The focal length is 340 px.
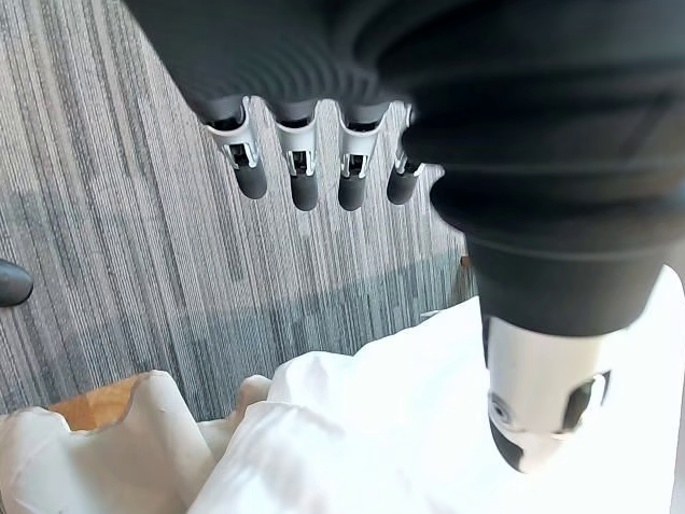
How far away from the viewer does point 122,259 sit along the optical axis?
1.997 ft

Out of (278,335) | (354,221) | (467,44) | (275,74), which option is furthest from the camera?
(354,221)

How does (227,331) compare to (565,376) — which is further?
(227,331)

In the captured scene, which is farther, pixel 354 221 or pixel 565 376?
pixel 354 221

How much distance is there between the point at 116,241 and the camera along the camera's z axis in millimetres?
606

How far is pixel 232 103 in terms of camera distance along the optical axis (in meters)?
0.106

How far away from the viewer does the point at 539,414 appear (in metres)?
0.071

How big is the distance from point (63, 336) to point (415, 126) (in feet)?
2.303

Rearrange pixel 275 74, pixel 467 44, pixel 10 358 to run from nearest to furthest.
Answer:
1. pixel 467 44
2. pixel 275 74
3. pixel 10 358

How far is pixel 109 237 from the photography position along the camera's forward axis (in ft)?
1.969

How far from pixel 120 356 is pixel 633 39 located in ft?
2.409

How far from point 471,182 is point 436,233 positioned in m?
1.029

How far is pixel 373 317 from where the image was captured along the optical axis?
2.996ft

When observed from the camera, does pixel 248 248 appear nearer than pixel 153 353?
No

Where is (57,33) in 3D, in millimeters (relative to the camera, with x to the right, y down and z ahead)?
(-457, -357, 567)

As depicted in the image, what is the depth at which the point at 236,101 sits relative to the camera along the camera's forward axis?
0.348 feet

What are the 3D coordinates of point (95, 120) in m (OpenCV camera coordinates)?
(-0.416, -0.229, 0.595)

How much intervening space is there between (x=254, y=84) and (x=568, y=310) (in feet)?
0.256

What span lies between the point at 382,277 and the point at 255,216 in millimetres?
384

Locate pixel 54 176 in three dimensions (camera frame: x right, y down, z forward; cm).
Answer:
(-46.3, -12.9, 56.2)

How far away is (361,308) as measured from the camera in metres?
0.893

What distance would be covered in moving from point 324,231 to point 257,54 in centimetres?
76.8

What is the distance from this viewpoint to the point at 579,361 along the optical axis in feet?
0.203
